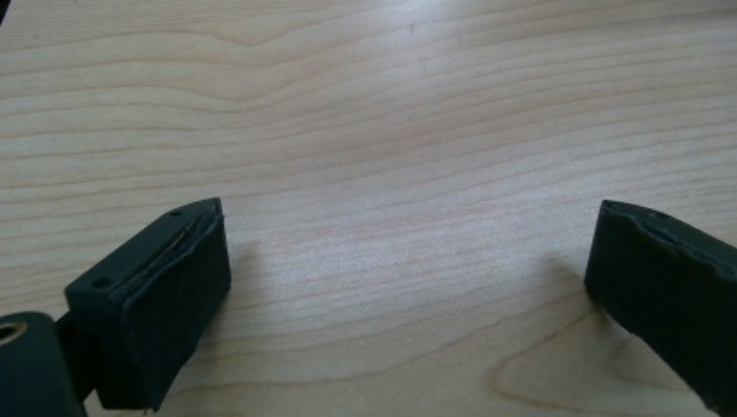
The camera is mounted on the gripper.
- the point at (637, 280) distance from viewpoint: 7.3 centimeters.
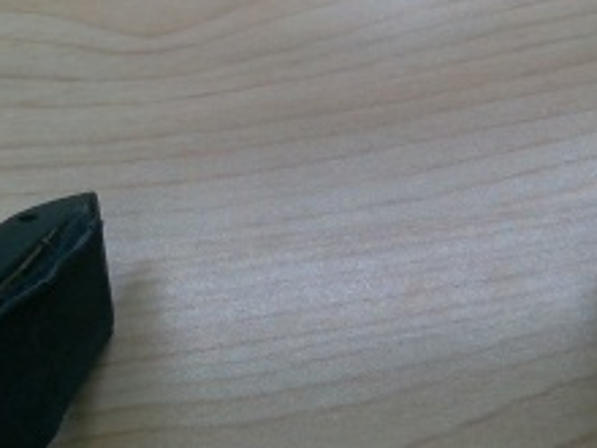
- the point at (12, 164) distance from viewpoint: 11.3 centimeters.
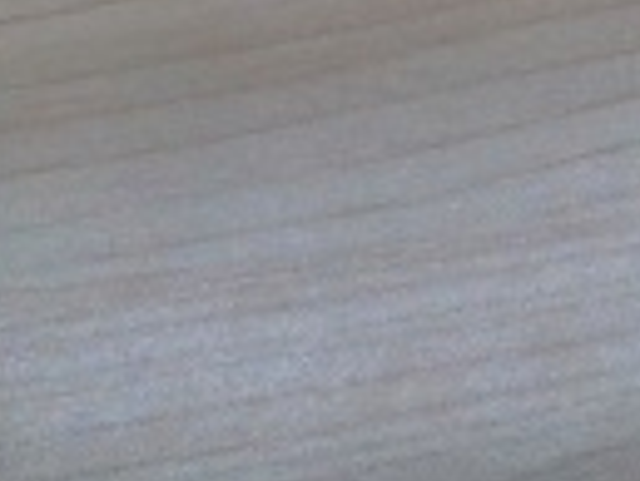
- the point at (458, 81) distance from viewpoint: 11.4 centimeters.
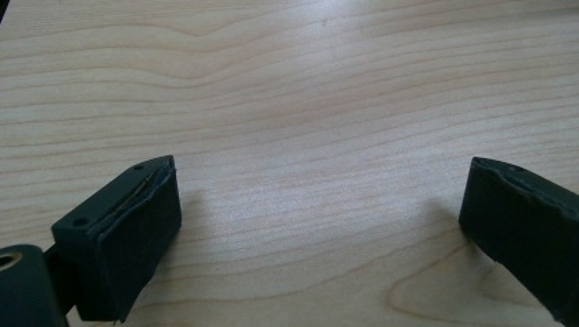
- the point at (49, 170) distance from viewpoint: 10.6 centimeters.
